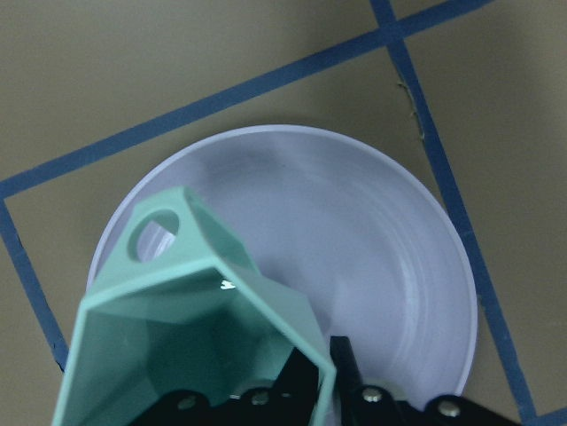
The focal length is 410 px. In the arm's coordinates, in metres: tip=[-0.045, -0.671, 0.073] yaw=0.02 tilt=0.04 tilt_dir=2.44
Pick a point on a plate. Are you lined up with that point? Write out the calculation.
Plate: pixel (333, 221)
Where the gripper would land: (317, 361)
Error right in the image ≈ 0.012 m
Error up in the image ≈ 0.048 m
Image right, in the arm's axes = (cos(yaw), sin(yaw)) = (cos(0.02), sin(0.02)) = (1.000, 0.020)
Image up, in the arm's axes = (-sin(yaw), cos(yaw)) = (-0.020, 1.000)
Move = error right × image right + error up × image up = 0.012 × (1.000, 0.020) + 0.048 × (-0.020, 1.000) = (0.011, 0.048) m
New position = tip + move = (-0.045, -0.671) + (0.011, 0.048) = (-0.034, -0.623) m
Length of the move = √(0.011² + 0.048²) = 0.049 m
Lined up (within 0.02 m)? 0.049 ≥ 0.02, so no
